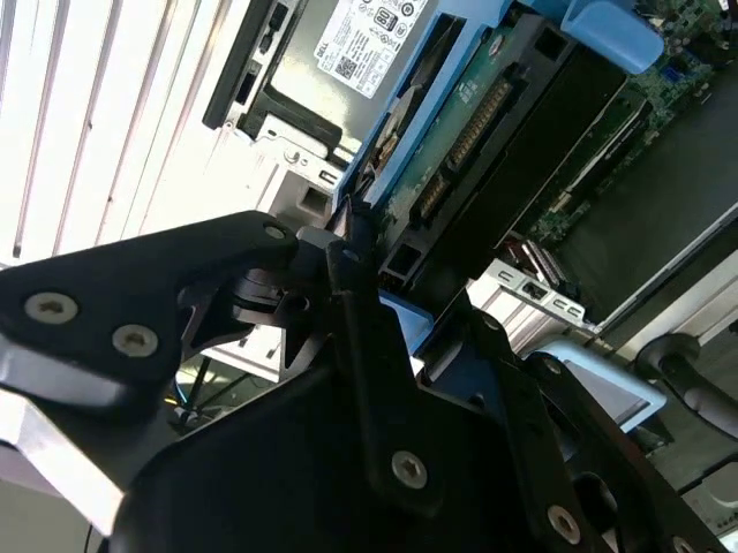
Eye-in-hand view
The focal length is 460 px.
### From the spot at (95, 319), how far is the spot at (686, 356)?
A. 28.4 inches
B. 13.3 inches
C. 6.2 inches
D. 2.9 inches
A

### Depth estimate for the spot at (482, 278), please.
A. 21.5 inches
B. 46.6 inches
A

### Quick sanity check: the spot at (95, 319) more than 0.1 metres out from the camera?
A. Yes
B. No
B

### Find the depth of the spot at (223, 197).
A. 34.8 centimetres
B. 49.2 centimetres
B

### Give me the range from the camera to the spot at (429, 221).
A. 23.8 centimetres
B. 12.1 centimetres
B

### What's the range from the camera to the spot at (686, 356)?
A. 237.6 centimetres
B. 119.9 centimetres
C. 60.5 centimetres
C

